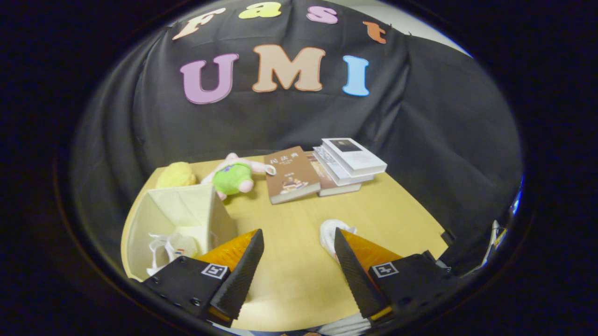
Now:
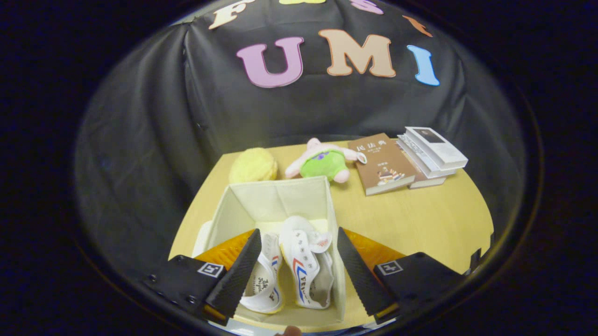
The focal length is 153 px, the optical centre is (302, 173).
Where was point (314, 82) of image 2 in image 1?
[241, 98]
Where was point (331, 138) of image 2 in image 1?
[253, 152]
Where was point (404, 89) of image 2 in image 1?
[329, 102]
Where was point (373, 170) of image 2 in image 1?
[278, 180]
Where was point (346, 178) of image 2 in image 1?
[249, 188]
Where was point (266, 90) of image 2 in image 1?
[198, 106]
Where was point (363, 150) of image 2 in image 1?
[275, 163]
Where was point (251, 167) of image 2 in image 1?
[174, 180]
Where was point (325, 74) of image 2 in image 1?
[251, 91]
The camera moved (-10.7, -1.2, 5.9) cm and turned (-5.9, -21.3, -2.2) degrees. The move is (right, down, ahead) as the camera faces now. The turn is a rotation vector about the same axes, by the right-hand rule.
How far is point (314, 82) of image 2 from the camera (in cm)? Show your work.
Same point in image 1: (241, 98)
Lens distortion: too large to triangulate
Depth by eye ≈ 59.5 cm
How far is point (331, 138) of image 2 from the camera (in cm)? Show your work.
Same point in image 1: (253, 152)
Lens distortion: too large to triangulate
Depth by eye ≈ 81.7 cm
